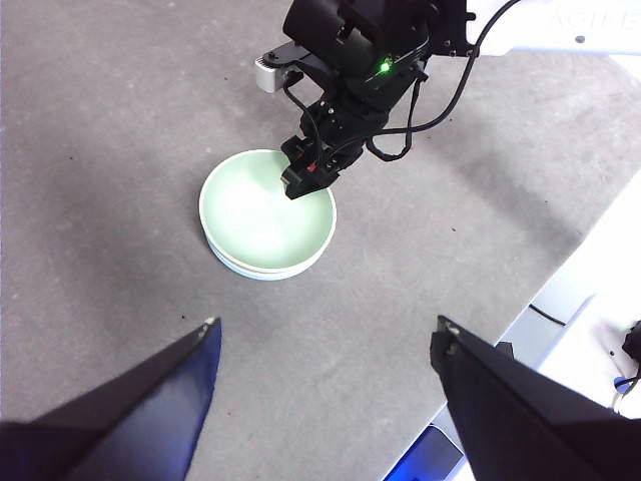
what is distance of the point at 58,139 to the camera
The point at 58,139 sits about 55.9 centimetres away.

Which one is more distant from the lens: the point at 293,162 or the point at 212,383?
The point at 293,162 is the farther one.

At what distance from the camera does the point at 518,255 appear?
Approximately 59.9 centimetres.

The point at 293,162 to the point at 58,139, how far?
I get 31.0 centimetres.

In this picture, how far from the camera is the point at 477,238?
It's 60.0 centimetres away.

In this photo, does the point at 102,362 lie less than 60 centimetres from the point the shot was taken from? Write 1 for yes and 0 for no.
1

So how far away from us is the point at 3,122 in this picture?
About 55.6 centimetres from the camera.

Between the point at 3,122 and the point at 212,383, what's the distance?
That's roughly 59.6 centimetres.

